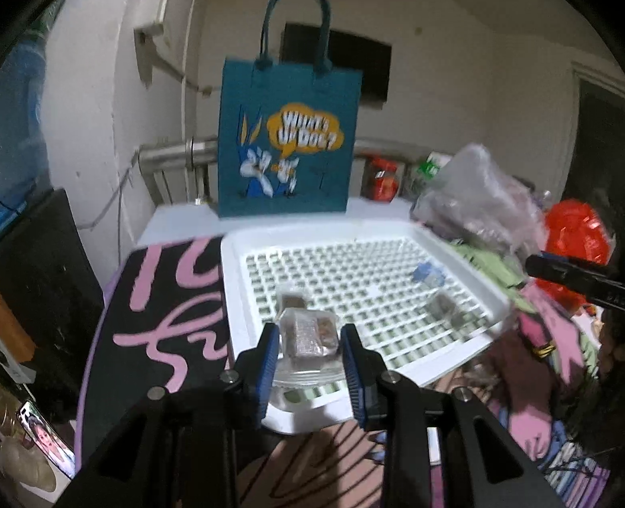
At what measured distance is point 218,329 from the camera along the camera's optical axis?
22.0cm

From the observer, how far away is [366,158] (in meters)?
0.583

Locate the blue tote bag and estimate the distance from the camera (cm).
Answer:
(289, 140), 41.8 cm

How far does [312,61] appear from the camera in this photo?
1.182 m

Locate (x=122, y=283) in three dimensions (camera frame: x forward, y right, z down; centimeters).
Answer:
(24.9, -24.8, 3.5)

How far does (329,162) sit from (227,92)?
235 millimetres

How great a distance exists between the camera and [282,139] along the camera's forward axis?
413 mm

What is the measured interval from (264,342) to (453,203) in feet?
1.633

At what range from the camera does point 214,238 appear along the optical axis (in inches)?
13.71

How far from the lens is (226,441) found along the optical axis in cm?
4.6

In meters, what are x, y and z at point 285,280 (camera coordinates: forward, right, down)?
(0.278, -0.030, 0.030)

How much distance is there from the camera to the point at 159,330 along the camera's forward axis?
0.205 meters

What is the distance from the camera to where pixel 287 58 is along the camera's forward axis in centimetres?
114.7

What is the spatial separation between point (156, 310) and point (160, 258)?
0.338 feet

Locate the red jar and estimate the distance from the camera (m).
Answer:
[381,176], 0.552 m

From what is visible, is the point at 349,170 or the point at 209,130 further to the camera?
the point at 209,130

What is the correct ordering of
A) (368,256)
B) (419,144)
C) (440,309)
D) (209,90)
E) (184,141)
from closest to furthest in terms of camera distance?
(440,309), (368,256), (184,141), (209,90), (419,144)

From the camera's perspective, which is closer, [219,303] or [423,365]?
[423,365]

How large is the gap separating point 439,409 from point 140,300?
29.8cm

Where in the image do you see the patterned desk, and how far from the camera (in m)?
(161, 300), 0.240 m

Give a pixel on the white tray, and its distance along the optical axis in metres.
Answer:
[233, 284], 0.227 metres

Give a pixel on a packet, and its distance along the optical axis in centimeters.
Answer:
[309, 336], 11.0 centimeters
